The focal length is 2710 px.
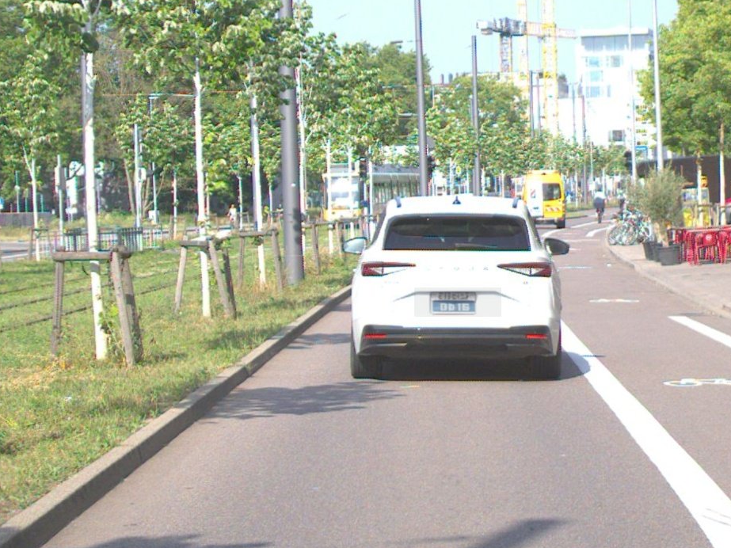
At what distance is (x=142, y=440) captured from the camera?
15.4m

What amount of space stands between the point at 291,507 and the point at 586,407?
574cm

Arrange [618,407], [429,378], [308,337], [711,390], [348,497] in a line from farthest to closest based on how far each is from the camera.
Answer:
[308,337], [429,378], [711,390], [618,407], [348,497]

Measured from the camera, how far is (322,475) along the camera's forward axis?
48.1ft

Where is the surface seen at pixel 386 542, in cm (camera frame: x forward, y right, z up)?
(1192, 9, -117)

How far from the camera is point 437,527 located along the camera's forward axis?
12.5 meters

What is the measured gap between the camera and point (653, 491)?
13782mm

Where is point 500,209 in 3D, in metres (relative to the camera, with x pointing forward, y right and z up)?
(22.46, 1.12, 0.53)

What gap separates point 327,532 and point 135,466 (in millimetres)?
2611

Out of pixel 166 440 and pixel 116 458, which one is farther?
pixel 166 440

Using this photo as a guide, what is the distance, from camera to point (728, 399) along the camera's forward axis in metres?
19.5

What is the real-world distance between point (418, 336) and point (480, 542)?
10622 mm

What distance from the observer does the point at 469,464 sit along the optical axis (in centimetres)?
1514

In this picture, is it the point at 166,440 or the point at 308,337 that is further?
the point at 308,337

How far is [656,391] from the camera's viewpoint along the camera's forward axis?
2009cm

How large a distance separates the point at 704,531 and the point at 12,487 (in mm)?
3412

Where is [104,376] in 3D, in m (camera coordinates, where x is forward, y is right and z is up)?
(21.44, -2.05, -0.80)

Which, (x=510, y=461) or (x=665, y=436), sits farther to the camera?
(x=665, y=436)

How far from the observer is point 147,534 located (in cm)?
1222

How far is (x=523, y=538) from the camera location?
12.0 meters

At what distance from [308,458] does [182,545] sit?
3.76m

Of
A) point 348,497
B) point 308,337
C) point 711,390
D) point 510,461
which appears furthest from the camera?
point 308,337

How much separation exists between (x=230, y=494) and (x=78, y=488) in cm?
92
